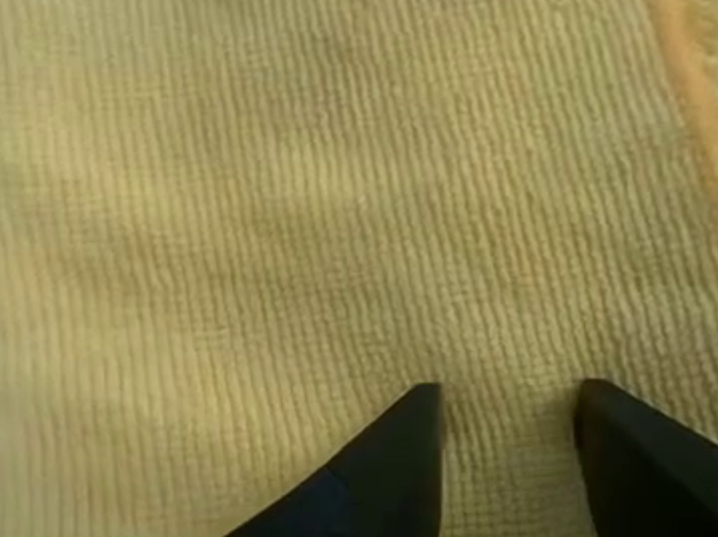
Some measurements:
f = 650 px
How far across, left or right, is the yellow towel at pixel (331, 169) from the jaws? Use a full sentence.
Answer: I need to move sideways to line up with the yellow towel at pixel (331, 169), and the move is 0.032 m to the left.
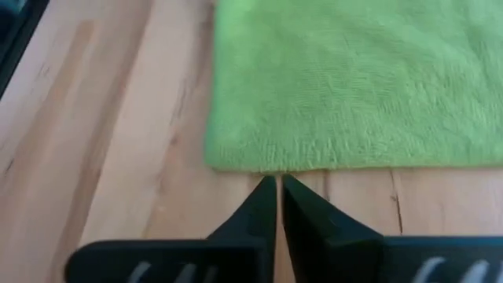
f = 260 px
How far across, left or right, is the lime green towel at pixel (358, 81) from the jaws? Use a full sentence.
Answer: I need to move sideways to line up with the lime green towel at pixel (358, 81), and the move is 0.050 m to the right.
